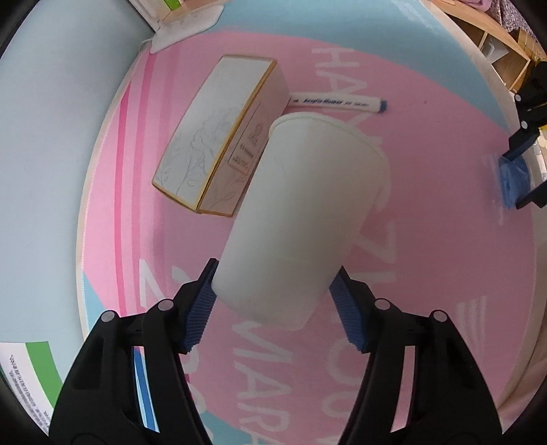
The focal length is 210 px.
Give me the depth of the point at (190, 74). (Unit: mm)
213 millimetres
Which has the larger distance to the camera, the point at (109, 154) or the point at (325, 308)?
the point at (109, 154)
Tell me if the point at (384, 239) is nearer to the camera than 300 millimetres.
yes
How far apart are the point at (123, 161) and the point at (190, 74) in real space, point to point (mm)?
141 millimetres
how far away is the point at (303, 317) from the camera in this shot
(Unit: mm)
82 millimetres
At what distance from the camera does the point at (123, 161) appear (mm)?
210 millimetres
